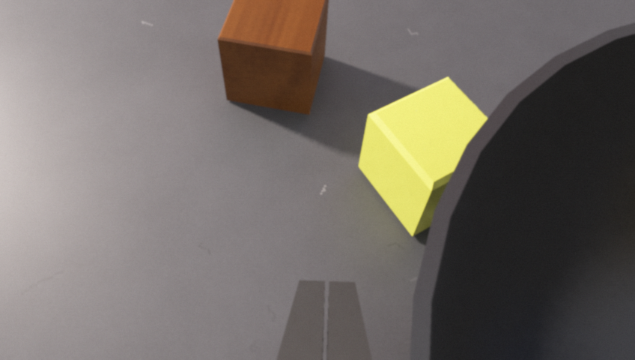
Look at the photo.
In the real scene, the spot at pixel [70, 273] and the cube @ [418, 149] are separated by 10 cm, point to point.
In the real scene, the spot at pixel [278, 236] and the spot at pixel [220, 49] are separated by 6 cm, point to point.
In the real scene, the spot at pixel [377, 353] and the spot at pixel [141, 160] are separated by 10 cm, point to point.
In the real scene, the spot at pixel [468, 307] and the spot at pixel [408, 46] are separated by 12 cm, point to point.
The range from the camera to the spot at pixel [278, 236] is 17 cm.
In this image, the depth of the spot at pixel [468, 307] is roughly 12 cm.
